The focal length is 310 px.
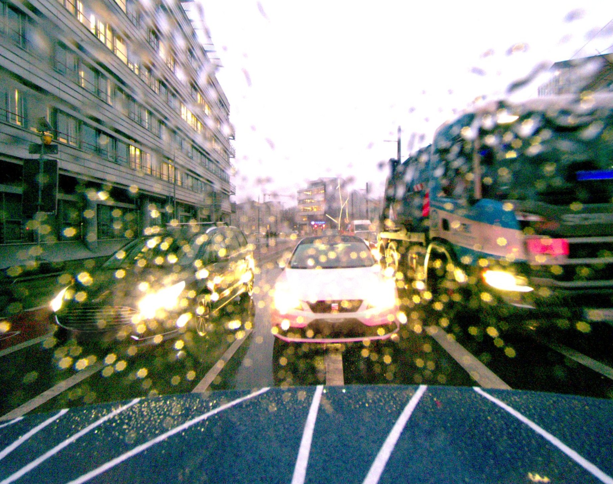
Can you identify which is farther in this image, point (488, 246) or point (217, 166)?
point (217, 166)

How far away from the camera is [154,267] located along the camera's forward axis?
6302mm

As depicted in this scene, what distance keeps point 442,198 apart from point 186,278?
3.65 metres

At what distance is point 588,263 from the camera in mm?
3268

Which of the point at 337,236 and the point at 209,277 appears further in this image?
the point at 337,236

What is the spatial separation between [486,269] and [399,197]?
4742mm

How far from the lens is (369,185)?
52.8 metres

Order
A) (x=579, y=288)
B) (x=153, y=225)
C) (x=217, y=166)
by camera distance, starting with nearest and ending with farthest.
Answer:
(x=579, y=288)
(x=153, y=225)
(x=217, y=166)

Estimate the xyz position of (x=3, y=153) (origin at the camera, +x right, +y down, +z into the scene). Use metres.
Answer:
(-11.34, -3.36, 11.97)

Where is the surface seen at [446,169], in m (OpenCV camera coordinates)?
(1.86, -0.96, 3.93)

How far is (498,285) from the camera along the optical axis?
3.58 m

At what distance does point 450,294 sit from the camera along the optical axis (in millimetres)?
4524

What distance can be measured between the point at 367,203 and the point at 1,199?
4644cm

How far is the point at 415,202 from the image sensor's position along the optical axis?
6955 millimetres

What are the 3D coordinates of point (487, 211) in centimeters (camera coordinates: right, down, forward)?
(219, -37, 358)

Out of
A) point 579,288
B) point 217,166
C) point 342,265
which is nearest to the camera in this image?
point 579,288

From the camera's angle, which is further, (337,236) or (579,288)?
(337,236)

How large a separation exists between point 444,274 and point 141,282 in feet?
14.6

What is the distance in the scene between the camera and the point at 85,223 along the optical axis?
1734 cm

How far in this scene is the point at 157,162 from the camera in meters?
24.3

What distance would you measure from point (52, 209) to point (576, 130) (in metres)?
14.5

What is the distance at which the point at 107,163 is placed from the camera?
17901 millimetres

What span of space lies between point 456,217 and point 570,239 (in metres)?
1.26
